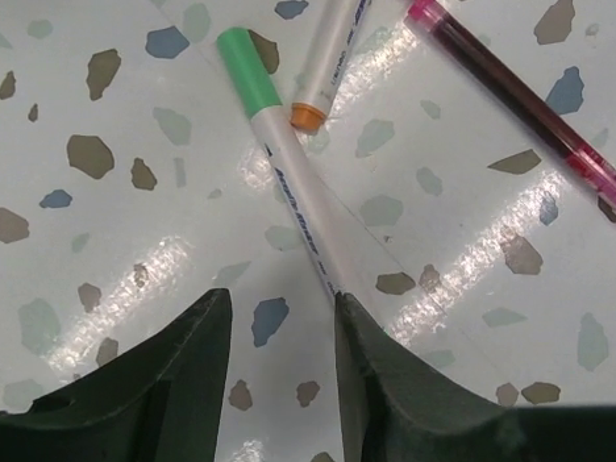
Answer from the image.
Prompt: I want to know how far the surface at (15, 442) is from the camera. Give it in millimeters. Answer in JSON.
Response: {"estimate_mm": 42}

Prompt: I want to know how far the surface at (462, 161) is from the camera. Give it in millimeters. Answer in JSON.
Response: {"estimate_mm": 184}

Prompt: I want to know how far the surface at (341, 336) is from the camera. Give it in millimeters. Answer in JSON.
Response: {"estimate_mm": 124}

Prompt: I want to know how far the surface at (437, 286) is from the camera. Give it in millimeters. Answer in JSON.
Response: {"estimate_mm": 186}

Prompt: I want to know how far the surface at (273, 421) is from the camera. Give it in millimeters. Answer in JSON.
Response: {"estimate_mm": 189}

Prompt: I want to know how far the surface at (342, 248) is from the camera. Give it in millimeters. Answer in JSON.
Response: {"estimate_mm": 183}

